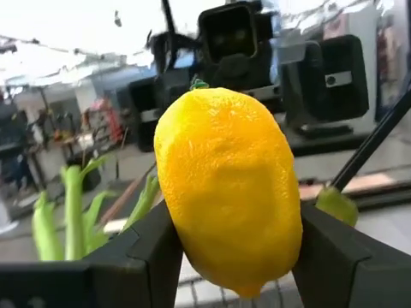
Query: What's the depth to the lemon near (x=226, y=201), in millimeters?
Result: 76
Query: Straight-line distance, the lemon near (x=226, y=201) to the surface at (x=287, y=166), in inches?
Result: 0.8
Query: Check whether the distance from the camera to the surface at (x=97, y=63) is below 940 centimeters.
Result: Yes.
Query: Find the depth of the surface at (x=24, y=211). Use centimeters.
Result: 351.2
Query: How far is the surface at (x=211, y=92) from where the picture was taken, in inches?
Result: 3.3
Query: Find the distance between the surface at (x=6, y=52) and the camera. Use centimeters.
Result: 362.8
